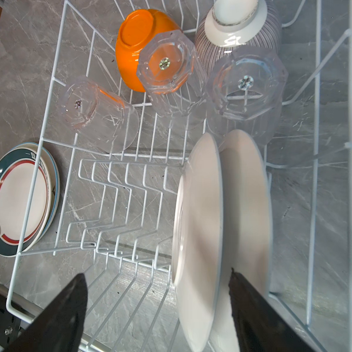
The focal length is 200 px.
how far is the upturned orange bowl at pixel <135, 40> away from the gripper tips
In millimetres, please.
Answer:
The fingertips are 287 mm from the upturned orange bowl at pixel <135, 40>.
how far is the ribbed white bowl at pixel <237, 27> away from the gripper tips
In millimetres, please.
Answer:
The fingertips are 253 mm from the ribbed white bowl at pixel <237, 27>.
